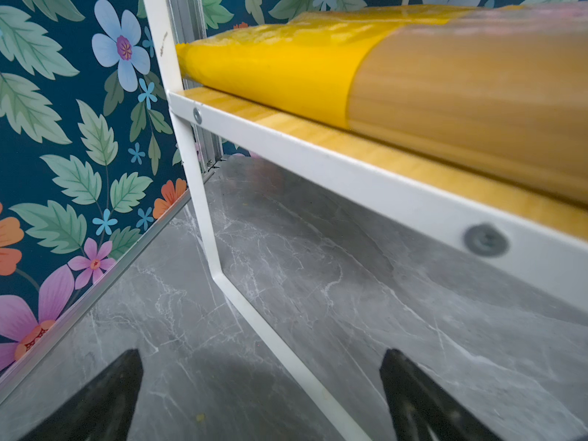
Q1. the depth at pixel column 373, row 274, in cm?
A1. 25.6 cm

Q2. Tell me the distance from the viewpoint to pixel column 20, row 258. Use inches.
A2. 8.3 in

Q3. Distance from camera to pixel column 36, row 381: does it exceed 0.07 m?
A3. yep

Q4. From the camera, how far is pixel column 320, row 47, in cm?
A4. 9.0 cm

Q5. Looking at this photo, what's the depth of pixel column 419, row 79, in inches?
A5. 2.8 in

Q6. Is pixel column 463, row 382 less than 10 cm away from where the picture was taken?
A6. nope

